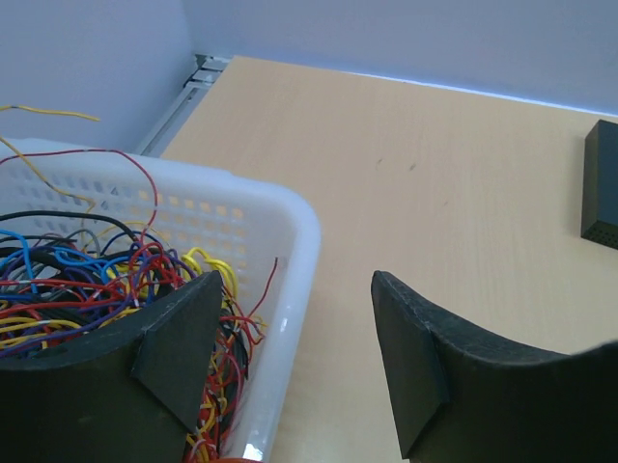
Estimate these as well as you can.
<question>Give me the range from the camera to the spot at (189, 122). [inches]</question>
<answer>Estimated at 16.2 inches.</answer>
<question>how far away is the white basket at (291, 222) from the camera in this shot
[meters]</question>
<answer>The camera is 0.202 meters from the white basket at (291, 222).</answer>
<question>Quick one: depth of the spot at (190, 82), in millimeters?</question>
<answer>Close to 490 millimeters.</answer>
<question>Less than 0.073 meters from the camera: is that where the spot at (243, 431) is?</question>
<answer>no</answer>
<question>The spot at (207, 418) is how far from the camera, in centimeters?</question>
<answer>Depth: 17.9 centimeters.</answer>
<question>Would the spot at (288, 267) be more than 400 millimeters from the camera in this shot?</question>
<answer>no</answer>
